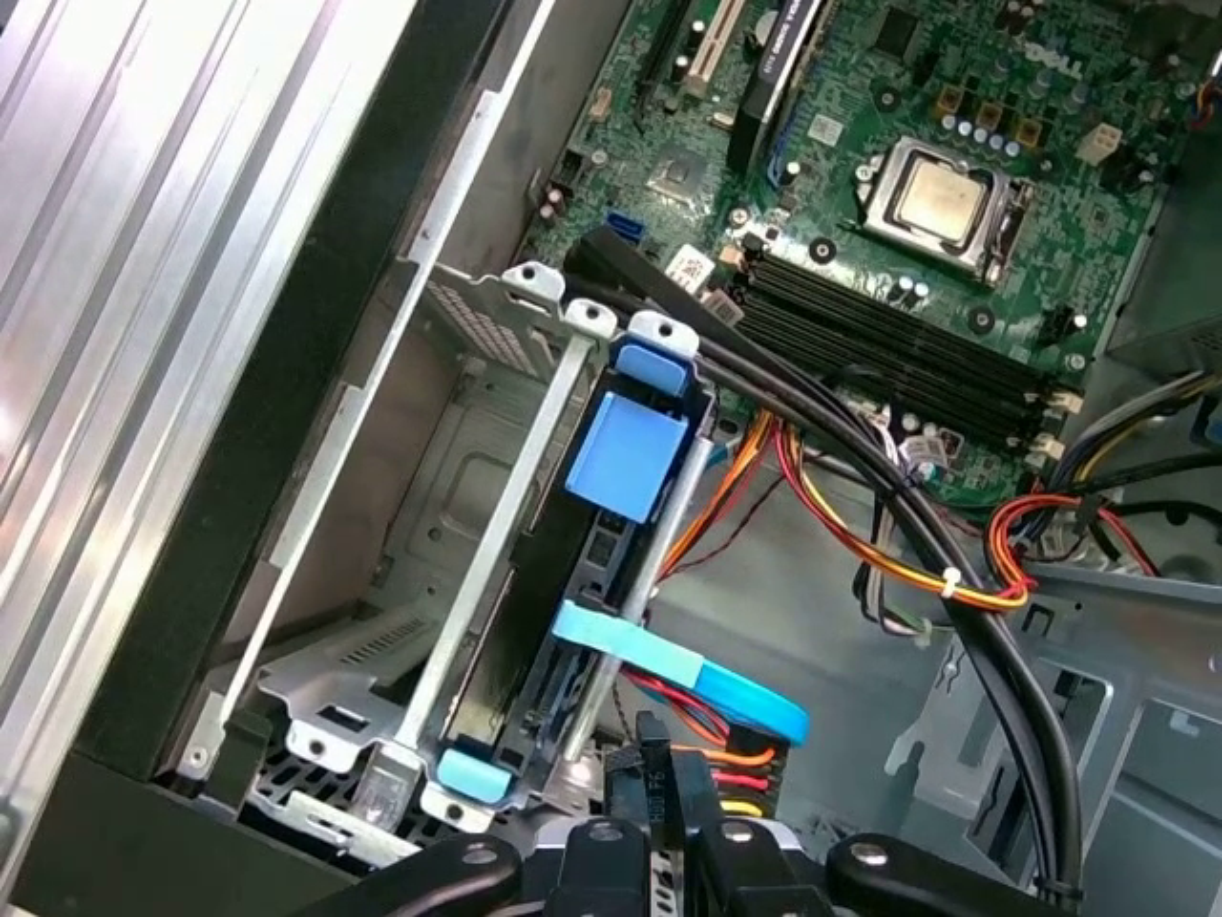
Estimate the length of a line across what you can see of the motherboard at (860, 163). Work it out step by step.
Real size: about 24.8 cm
Endpoints: (617, 40), (1121, 295)
Apparent size = sqrt((1121 - 617)^2 + (295 - 40)^2) = 565 px
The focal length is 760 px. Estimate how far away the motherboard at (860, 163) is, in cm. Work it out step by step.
Distance = focal length * real size / apparent size = 760 * 24.8 / 565 = 33.4 cm
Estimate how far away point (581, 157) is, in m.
0.324
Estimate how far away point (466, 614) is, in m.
0.181
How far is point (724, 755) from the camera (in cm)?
18.6
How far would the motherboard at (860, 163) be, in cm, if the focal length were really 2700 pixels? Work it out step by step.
Distance = focal length * real size / apparent size = 2700 * 24.8 / 565 = 118.5 cm
